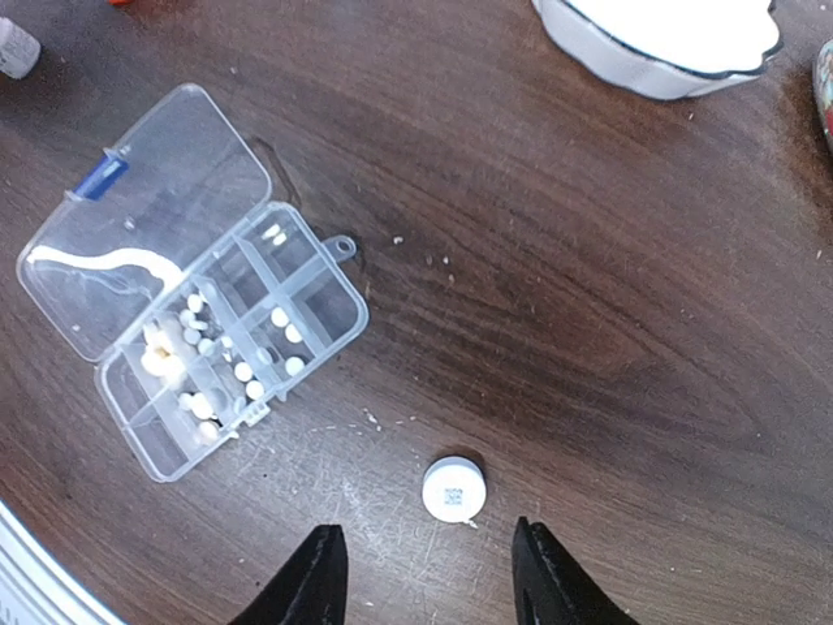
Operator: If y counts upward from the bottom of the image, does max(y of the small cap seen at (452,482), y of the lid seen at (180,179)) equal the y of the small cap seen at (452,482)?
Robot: No.
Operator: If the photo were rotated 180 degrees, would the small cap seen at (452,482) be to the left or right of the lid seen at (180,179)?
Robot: Left.
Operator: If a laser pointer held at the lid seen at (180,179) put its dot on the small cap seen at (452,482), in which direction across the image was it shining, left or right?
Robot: Right.
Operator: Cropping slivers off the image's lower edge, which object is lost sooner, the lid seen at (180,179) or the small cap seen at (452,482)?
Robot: The small cap.
